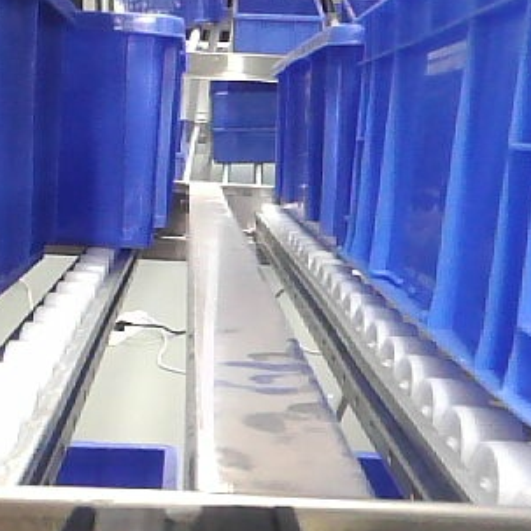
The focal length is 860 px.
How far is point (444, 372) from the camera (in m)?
0.36
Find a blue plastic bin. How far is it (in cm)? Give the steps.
Position in the image: (121, 77)
Edge pixels: (113, 246), (126, 15)
Size in pixels = √((126 - 113)² + (246 - 15)²) = 231 px
Real size ≈ 17.4 cm
Depth = focal length × real size / size in pixels = 860 × 17.4 / 231 = 64.8 cm
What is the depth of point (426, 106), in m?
0.42
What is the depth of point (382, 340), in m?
0.43
